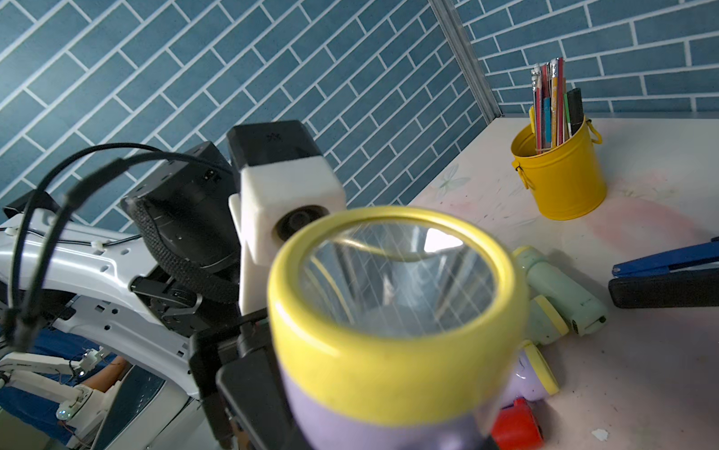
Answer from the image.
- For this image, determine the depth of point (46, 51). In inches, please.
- 22.2 inches
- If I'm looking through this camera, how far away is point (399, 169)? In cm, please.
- 80.4 centimeters
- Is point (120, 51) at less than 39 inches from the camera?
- Yes
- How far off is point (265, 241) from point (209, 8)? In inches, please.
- 26.8 inches
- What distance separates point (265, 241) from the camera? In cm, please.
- 10.9 centimeters
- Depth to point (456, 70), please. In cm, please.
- 77.3 centimeters
